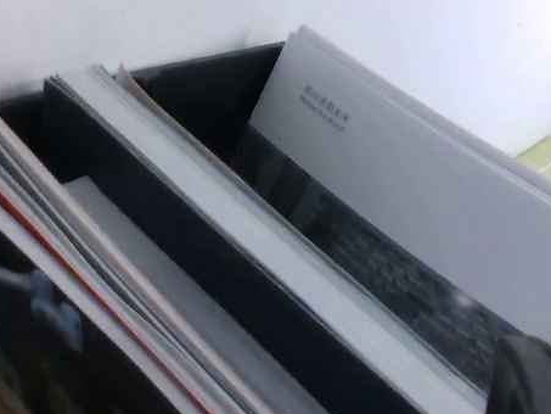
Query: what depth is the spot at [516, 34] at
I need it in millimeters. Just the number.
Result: 523
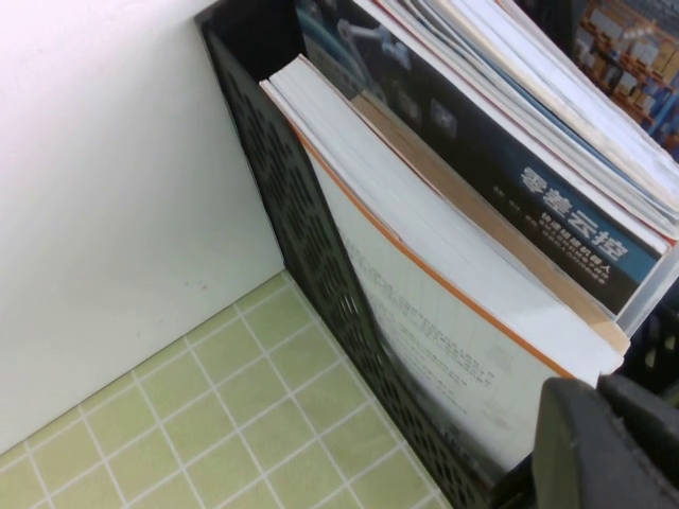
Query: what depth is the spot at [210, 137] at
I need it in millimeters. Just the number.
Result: 368
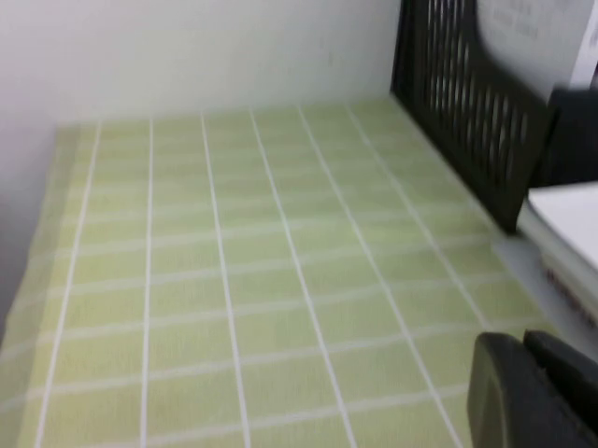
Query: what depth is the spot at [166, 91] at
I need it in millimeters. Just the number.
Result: 560
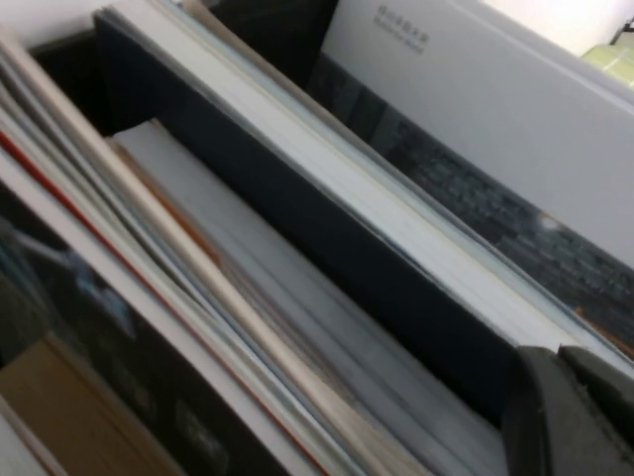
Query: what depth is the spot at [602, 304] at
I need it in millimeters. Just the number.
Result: 249
